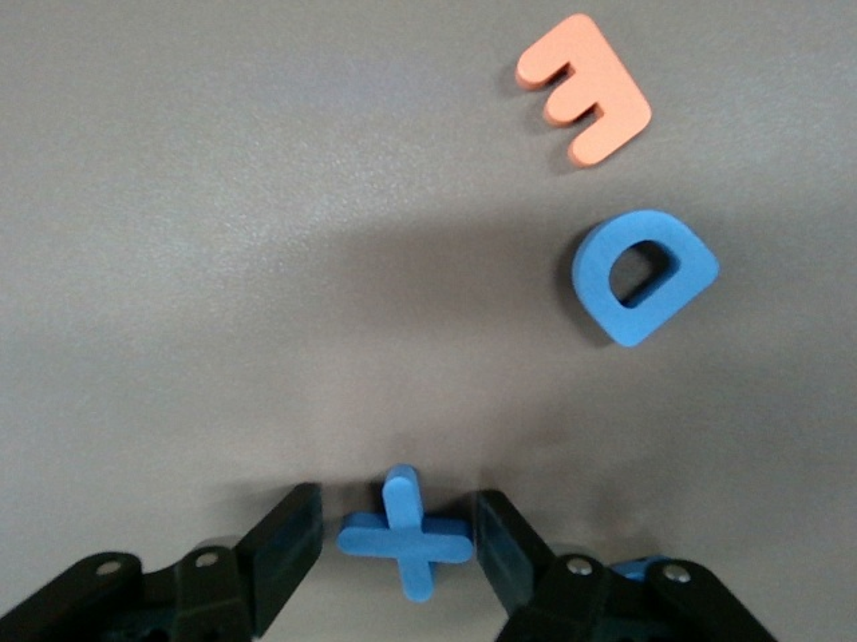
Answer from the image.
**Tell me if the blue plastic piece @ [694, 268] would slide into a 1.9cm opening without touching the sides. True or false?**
false

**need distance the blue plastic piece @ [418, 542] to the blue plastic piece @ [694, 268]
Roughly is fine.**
Just about 10cm.

